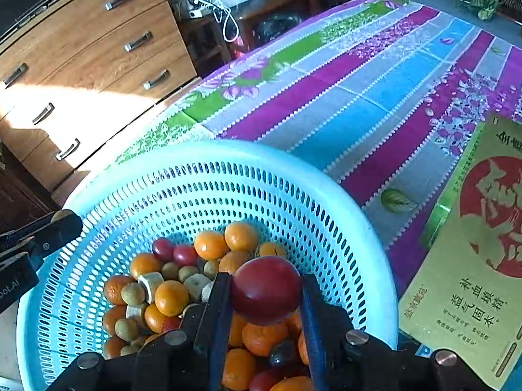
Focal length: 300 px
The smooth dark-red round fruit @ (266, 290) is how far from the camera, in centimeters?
Its depth is about 10.7 cm.
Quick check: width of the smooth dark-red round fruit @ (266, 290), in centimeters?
Roughly 2.7 cm.
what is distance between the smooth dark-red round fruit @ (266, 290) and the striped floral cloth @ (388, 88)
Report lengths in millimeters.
About 481 mm apart.
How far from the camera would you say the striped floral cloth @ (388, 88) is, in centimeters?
Looks like 46.3 cm.
